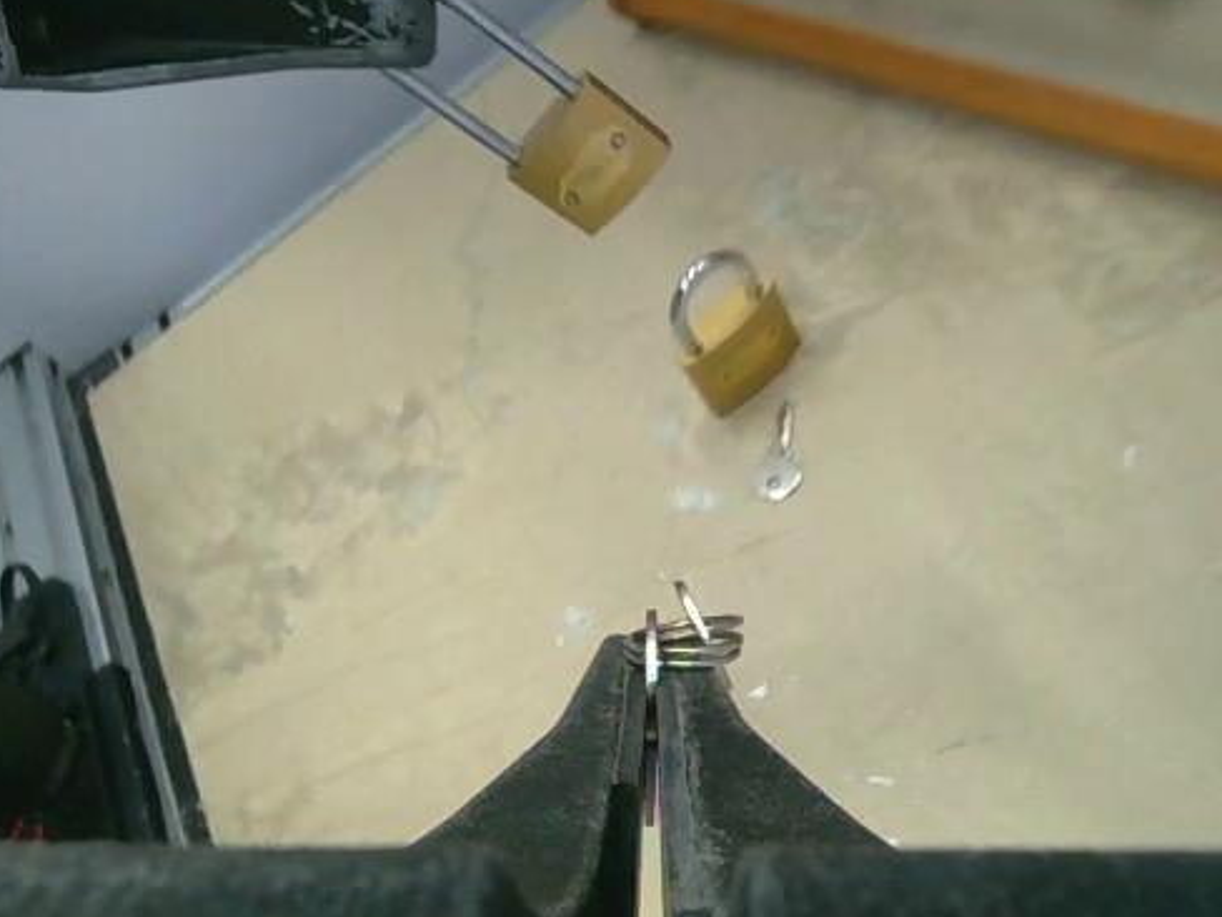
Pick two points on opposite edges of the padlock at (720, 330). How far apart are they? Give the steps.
Real size ~ 4.6 cm
Opposite edges: (683, 356), (779, 292)
Size in the image = sqrt((779 - 683)**2 + (356 - 292)**2) = 115 px
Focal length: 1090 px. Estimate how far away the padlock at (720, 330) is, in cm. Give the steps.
Depth = focal length * real size / size in the image = 1090 * 4.6 / 115 = 43.6 cm
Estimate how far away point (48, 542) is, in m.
0.582
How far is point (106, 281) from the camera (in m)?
0.662
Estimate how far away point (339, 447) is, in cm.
53.2
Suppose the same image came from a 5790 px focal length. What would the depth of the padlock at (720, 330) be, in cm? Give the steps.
Depth = focal length * real size / size in the image = 5790 * 4.6 / 115 = 231.6 cm
